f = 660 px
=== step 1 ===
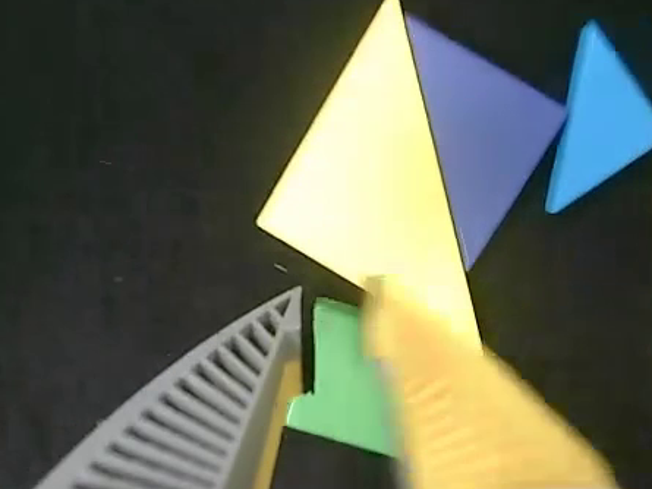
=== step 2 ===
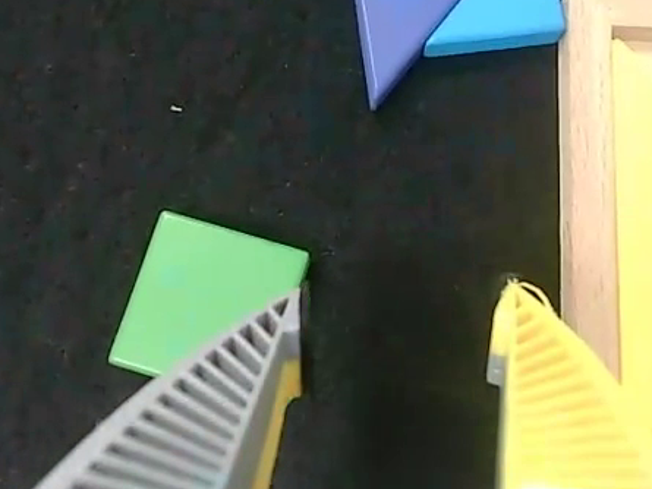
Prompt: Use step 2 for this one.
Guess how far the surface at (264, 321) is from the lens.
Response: Approximately 12.0 centimeters

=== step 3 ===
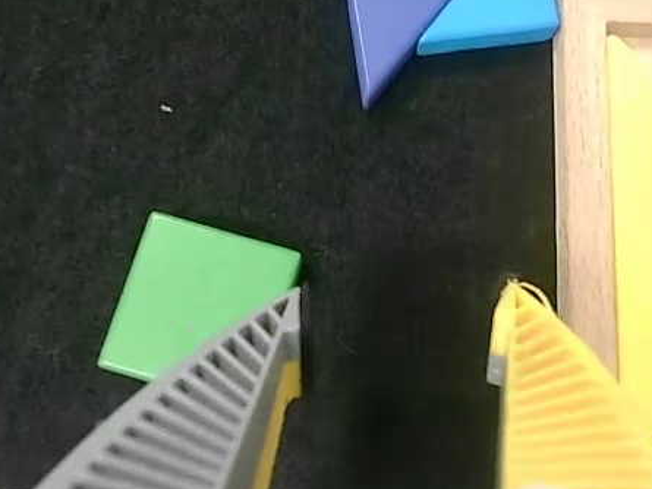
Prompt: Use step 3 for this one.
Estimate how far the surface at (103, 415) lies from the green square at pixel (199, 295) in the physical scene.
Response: Approximately 3.5 centimeters

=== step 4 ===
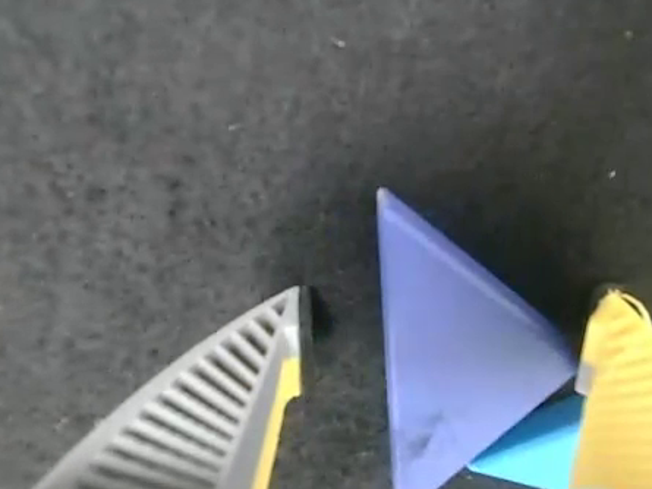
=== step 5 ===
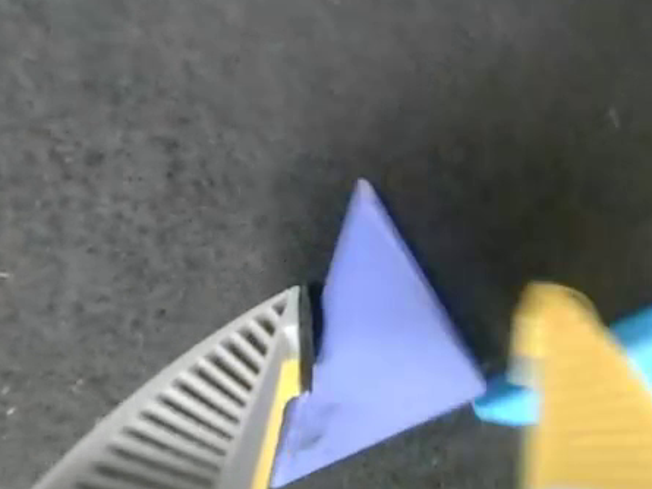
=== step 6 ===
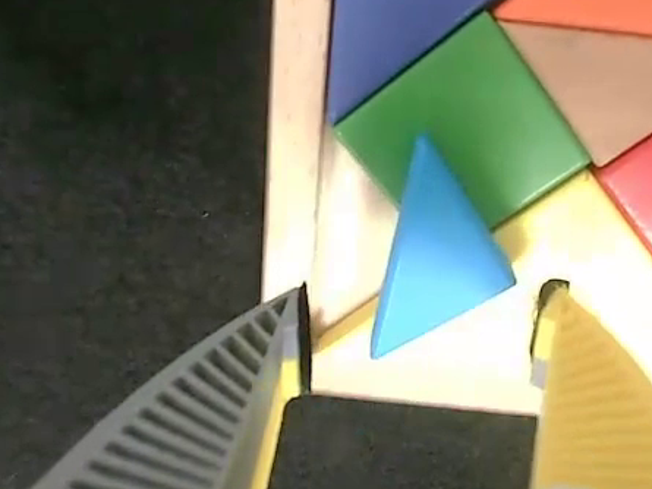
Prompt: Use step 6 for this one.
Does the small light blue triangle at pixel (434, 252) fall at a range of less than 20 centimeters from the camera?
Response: Yep

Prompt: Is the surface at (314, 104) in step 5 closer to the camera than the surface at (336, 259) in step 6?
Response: Yep

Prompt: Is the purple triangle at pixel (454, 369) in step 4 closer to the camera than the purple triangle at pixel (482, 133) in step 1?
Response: Yep

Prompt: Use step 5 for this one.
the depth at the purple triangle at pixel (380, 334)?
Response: Approximately 12.2 centimeters

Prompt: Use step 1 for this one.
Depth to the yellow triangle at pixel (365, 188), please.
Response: Approximately 17.2 centimeters

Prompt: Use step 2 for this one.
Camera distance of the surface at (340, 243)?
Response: Approximately 15.9 centimeters

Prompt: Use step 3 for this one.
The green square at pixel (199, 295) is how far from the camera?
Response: Approximately 14.7 centimeters

